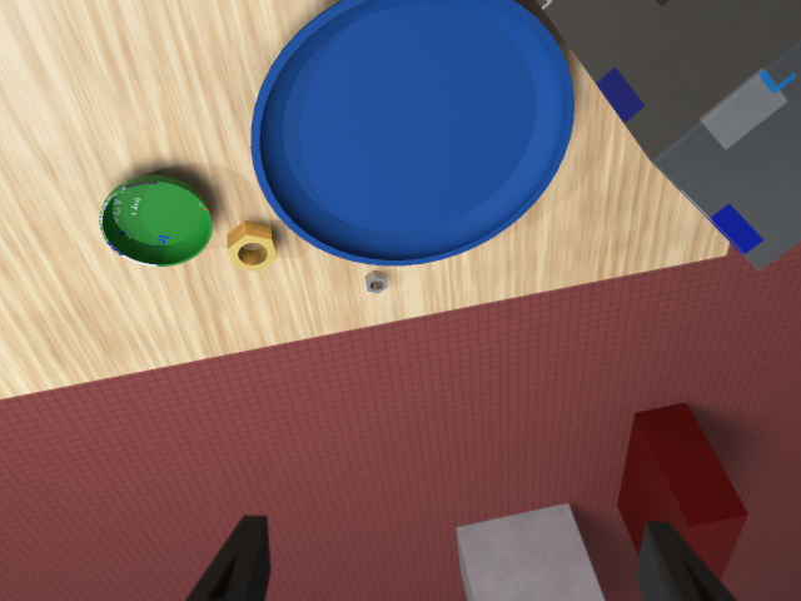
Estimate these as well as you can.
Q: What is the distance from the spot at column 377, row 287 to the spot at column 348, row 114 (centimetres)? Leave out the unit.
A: 12.6
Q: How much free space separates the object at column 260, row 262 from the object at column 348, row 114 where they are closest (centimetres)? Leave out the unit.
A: 1.4
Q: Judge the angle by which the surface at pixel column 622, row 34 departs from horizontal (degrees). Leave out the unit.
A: 90
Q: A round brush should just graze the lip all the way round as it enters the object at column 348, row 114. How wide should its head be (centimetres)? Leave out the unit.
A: 16.4
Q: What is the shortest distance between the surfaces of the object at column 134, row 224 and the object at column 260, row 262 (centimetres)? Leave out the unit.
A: 1.2
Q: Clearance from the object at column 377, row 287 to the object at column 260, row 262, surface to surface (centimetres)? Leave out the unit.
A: 6.2
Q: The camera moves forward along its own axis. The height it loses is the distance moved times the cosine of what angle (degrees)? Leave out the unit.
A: 45
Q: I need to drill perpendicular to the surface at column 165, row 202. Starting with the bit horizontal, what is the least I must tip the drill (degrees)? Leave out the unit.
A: 90
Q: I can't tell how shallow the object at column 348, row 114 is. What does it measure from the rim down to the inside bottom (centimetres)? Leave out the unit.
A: 1.2
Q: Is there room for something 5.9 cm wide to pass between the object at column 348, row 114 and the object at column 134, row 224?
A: No
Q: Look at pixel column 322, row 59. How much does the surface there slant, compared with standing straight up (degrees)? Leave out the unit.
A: 90
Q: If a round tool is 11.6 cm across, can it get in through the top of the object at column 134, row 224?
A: No
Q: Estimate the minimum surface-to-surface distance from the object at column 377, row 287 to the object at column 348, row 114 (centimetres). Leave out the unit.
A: 1.9
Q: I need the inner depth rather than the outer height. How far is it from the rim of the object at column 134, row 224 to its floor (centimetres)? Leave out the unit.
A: 1.2
